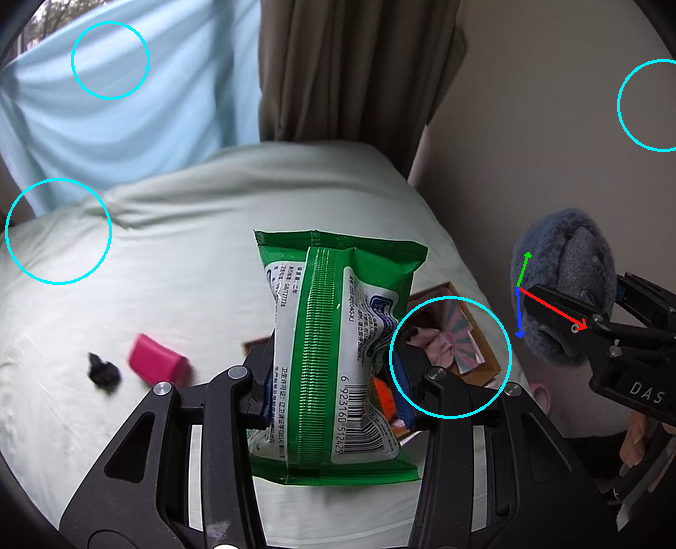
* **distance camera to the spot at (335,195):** 0.61 m
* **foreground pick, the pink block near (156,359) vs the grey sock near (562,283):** the grey sock
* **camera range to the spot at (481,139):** 0.57 m
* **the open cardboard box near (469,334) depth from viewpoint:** 0.34 m
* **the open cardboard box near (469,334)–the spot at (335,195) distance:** 0.43 m
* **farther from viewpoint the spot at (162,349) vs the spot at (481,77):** the spot at (481,77)
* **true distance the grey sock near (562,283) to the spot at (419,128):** 0.80 m
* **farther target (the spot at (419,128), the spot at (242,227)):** the spot at (419,128)
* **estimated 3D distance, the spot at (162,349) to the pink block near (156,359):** 0.02 m
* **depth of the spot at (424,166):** 0.82 m
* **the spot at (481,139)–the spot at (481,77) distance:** 0.18 m
